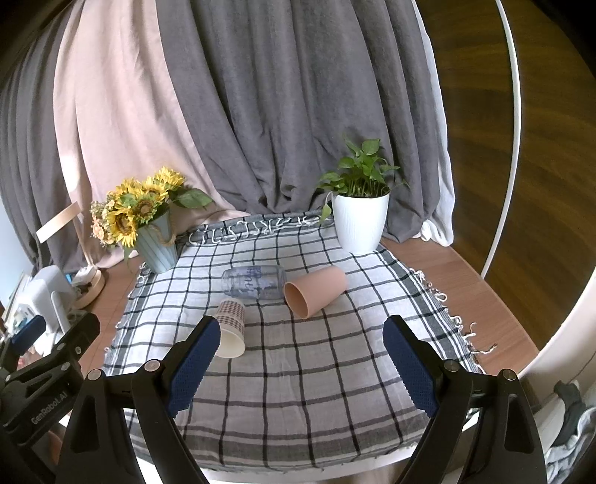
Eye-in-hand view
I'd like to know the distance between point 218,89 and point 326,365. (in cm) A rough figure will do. 66 centimeters
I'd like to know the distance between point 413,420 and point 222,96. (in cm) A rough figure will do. 77 centimeters
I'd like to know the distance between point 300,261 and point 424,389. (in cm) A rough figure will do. 50 centimeters
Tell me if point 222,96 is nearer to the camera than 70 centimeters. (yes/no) yes
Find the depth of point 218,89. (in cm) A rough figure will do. 45 centimeters
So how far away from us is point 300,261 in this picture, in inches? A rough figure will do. 22 inches
